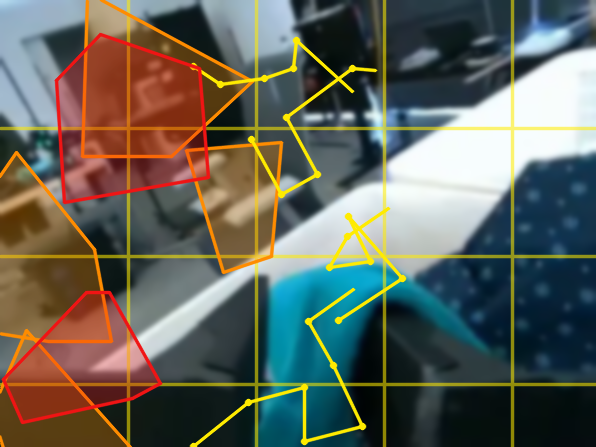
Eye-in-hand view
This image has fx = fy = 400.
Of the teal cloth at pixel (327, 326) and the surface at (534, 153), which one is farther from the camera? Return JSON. {"answer": "surface at (534, 153)"}
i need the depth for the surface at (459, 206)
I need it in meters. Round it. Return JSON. {"answer_m": 0.35}
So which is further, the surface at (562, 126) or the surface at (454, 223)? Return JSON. {"answer": "surface at (562, 126)"}
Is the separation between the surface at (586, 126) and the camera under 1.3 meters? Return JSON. {"answer": true}
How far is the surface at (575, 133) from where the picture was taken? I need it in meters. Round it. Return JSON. {"answer_m": 0.58}
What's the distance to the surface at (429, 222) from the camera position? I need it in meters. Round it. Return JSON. {"answer_m": 0.37}
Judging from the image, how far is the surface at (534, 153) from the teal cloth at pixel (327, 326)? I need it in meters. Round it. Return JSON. {"answer_m": 0.54}
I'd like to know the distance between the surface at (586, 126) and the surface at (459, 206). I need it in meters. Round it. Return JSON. {"answer_m": 0.35}
